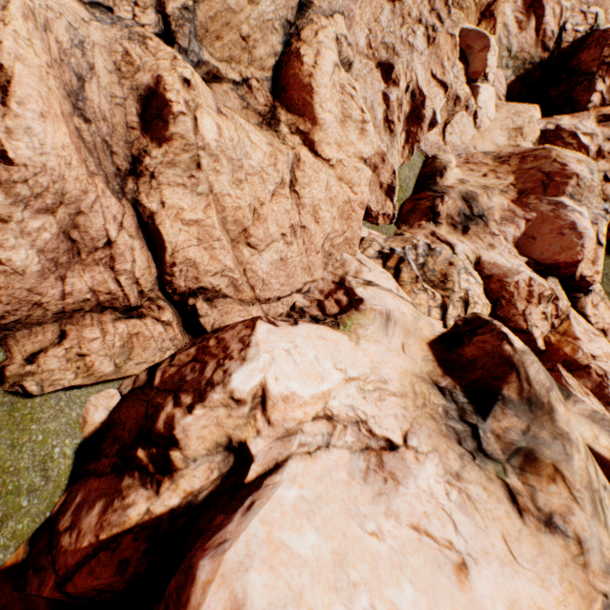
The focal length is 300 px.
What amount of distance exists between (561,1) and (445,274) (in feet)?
73.1

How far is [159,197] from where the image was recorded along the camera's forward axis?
6504 millimetres

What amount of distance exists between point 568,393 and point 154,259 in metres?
11.1

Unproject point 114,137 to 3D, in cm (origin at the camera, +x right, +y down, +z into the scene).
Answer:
(-373, -328, 598)

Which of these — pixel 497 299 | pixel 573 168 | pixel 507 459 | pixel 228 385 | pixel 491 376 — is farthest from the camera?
pixel 573 168

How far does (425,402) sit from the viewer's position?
7168mm

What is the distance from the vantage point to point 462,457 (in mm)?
6289

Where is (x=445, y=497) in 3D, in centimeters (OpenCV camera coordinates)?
(249, 340, 540)

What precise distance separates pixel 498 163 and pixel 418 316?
957 cm

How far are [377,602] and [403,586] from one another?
26.0 inches

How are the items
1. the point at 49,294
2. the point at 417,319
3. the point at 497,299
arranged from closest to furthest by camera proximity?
the point at 49,294, the point at 417,319, the point at 497,299

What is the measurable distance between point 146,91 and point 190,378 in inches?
227

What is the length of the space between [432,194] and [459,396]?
304 inches

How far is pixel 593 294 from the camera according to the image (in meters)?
11.9

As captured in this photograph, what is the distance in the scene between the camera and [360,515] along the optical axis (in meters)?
4.75

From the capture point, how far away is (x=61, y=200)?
16.9ft

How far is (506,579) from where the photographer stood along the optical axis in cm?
465

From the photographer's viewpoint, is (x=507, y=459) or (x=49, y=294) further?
(x=507, y=459)

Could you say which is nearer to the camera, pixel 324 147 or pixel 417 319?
pixel 324 147

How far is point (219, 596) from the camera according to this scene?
288 centimetres

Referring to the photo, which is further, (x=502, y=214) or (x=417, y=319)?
(x=502, y=214)

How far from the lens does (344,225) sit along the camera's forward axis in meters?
8.81

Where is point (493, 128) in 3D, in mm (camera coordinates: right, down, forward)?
(9441, -8867, 15297)
